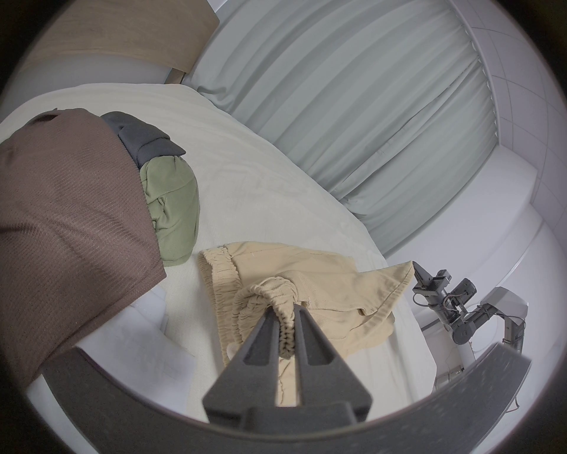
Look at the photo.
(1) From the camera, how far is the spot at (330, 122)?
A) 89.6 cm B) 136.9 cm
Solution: A)
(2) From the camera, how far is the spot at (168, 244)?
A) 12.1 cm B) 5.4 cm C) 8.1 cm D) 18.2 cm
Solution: A)
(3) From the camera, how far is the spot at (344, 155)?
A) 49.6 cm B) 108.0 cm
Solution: B)
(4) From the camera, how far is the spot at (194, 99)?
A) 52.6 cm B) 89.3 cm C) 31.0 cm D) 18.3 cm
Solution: A)
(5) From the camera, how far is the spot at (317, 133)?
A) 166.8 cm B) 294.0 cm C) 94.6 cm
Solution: C)
